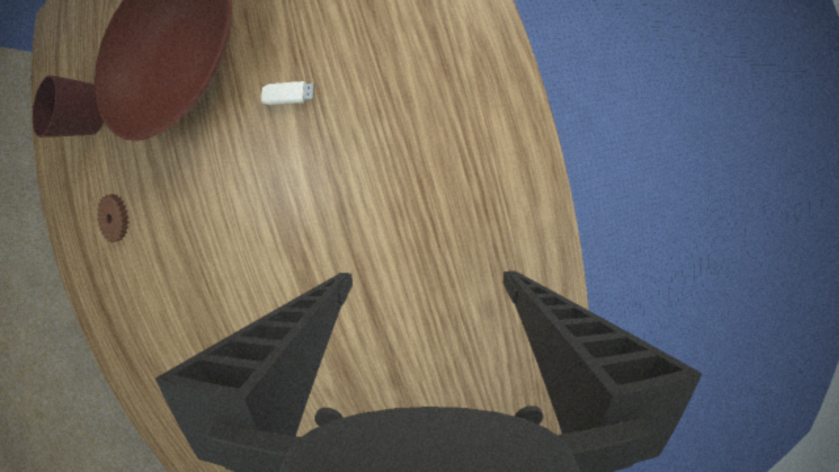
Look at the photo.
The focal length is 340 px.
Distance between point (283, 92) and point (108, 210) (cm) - 27.1cm
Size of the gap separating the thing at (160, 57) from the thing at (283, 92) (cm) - 4.5cm
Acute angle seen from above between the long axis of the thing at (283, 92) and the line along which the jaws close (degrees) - 3 deg
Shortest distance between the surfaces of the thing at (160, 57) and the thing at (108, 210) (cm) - 9.5cm
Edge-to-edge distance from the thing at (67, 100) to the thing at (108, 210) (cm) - 8.5cm
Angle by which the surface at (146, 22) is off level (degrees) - 41 deg
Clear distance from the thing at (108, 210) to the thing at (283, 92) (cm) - 22.2cm
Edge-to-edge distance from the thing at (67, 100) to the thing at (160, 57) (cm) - 3.6cm
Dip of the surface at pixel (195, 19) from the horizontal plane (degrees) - 5 deg
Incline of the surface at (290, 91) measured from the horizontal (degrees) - 1 deg
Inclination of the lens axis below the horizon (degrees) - 79 deg
